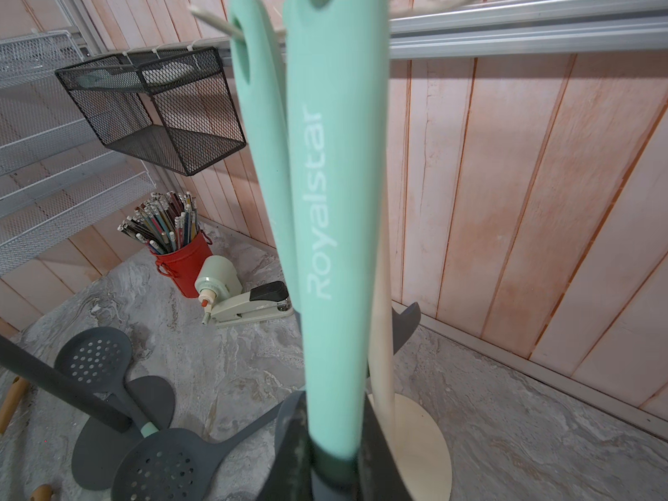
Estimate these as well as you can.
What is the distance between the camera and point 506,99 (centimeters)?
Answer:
26.7 centimeters.
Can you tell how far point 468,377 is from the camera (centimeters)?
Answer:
39.0 centimeters.
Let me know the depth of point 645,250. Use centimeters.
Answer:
25.8 centimeters.
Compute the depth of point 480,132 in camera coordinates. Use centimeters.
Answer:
29.5 centimeters.
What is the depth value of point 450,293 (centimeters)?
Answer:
43.9 centimeters.
